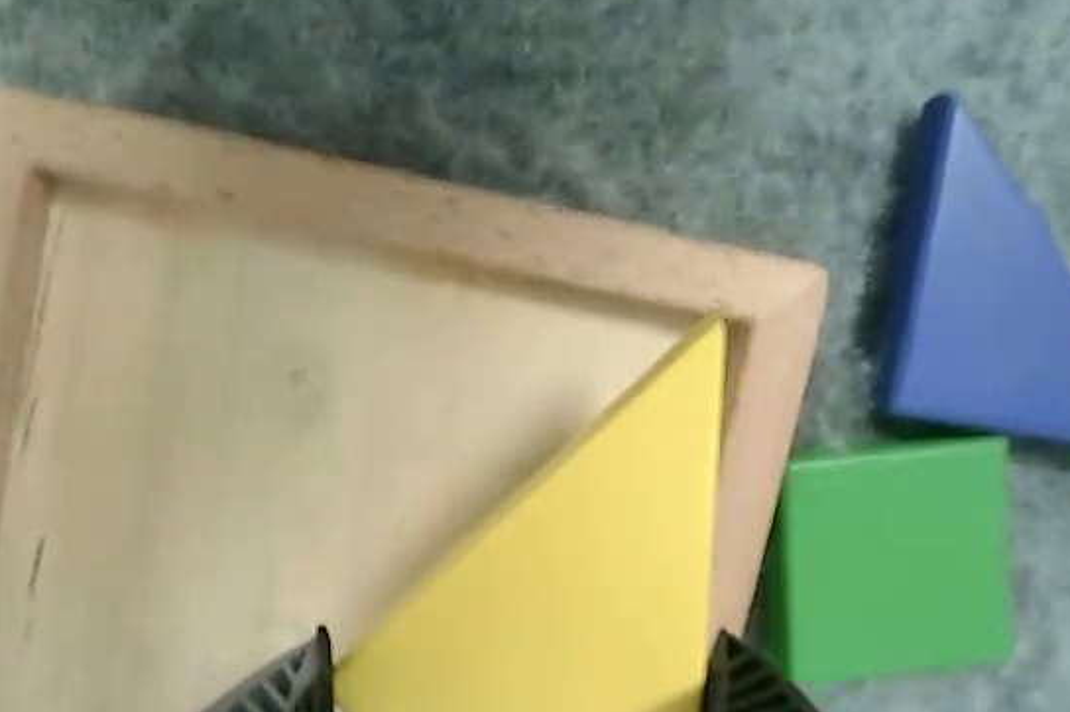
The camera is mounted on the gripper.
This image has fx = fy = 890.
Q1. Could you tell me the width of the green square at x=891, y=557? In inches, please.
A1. 1.5 in

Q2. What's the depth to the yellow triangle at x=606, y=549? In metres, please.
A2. 0.103 m

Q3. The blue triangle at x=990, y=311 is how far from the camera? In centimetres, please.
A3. 13.2 cm

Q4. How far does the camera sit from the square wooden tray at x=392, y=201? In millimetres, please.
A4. 125 mm

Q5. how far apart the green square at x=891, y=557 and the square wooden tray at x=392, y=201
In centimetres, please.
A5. 9.5 cm

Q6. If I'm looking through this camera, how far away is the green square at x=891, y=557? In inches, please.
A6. 5.6 in

